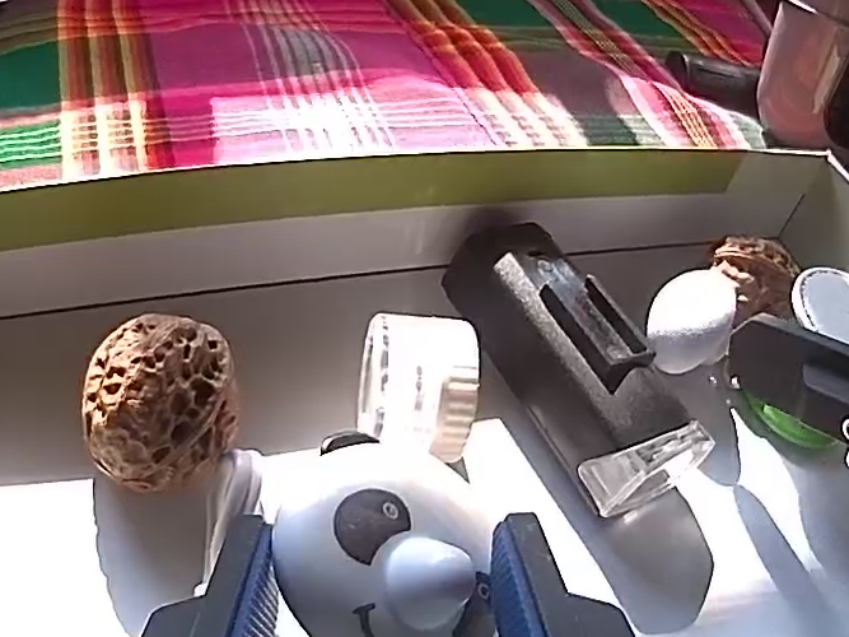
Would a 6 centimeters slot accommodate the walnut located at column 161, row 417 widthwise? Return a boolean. True
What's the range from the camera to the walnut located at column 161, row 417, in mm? 123 millimeters
